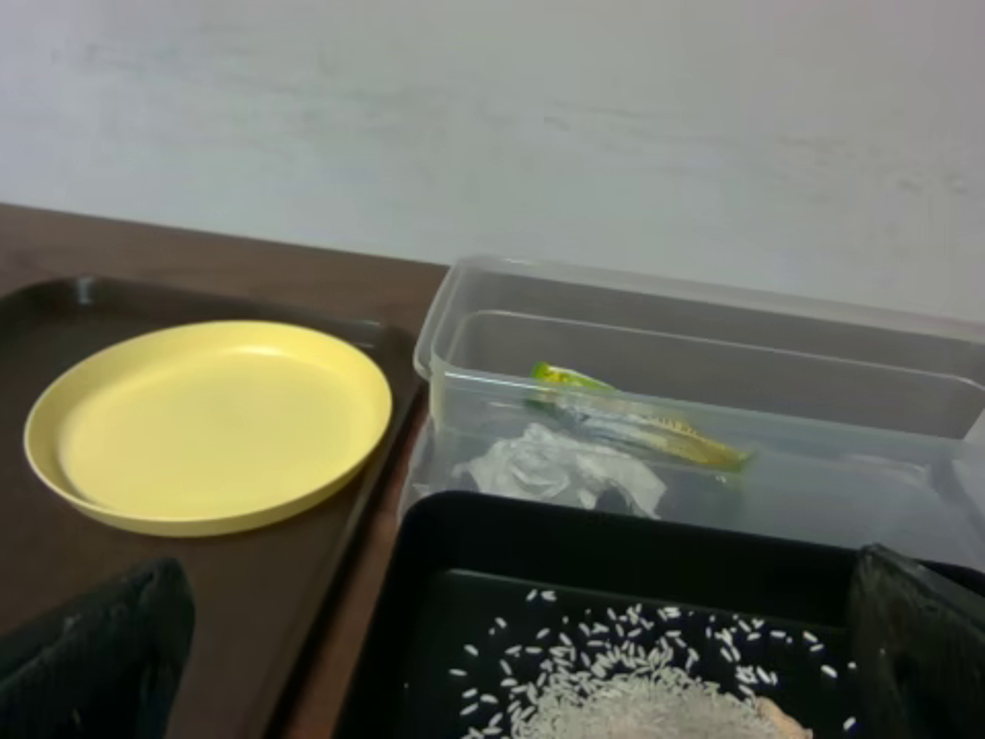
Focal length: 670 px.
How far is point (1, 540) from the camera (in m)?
0.298
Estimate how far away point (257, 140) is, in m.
0.574
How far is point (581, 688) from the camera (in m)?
0.266
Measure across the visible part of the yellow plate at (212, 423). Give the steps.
Actual size ~ 18.0 cm
Edges: (25, 429), (384, 429)
Size in the image = 384 - 25 = 359 px
